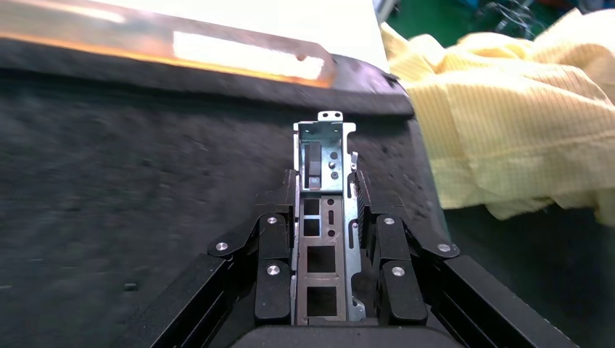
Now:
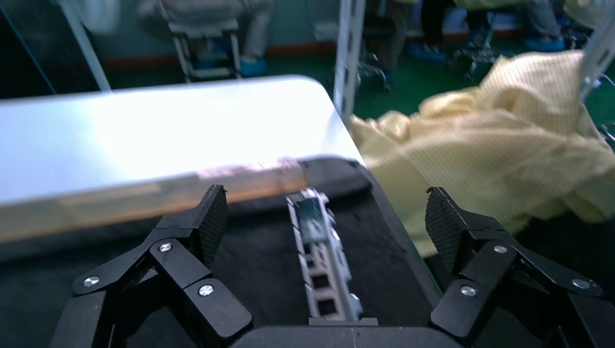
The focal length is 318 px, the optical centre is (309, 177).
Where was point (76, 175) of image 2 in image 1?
out of view
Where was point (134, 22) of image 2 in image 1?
out of view
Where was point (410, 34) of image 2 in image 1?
out of view
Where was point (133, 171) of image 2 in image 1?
out of view
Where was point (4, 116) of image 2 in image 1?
out of view
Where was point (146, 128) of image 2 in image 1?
out of view
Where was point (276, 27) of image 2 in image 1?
out of view
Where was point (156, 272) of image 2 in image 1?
on the gripper
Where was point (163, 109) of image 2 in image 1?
out of view
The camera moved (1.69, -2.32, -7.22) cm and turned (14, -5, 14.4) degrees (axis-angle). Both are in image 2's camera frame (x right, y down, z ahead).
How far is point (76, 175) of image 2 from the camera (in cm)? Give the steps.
In image 1: out of view, so can't triangulate
Depth ~ 33.0 cm
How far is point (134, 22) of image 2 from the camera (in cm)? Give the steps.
In image 1: out of view, so can't triangulate
Depth ~ 201.4 cm
